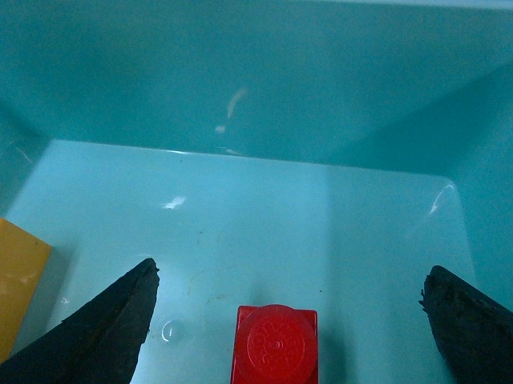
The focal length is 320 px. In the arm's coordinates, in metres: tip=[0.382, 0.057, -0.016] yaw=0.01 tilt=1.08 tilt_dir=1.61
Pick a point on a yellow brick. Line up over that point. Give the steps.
Yellow brick: pixel (17, 281)
Spot straight below the gripper: (286, 317)
Error right in the image ≈ -0.128 m
Error up in the image ≈ 0.011 m
Image right, in the arm's axes = (cos(yaw), sin(yaw)) = (cos(0.01), sin(0.01)) = (1.000, 0.010)
Image up, in the arm's axes = (-sin(yaw), cos(yaw)) = (-0.010, 1.000)
Move = error right × image right + error up × image up = -0.128 × (1.000, 0.010) + 0.011 × (-0.010, 1.000) = (-0.128, 0.010) m
Target = tip + move = (0.382, 0.057) + (-0.128, 0.010) = (0.254, 0.067) m
Distance to move = √((-0.128)² + 0.010²) = 0.128 m
Lined up already (within 0.02 m)? 0.128 ≥ 0.02, so no
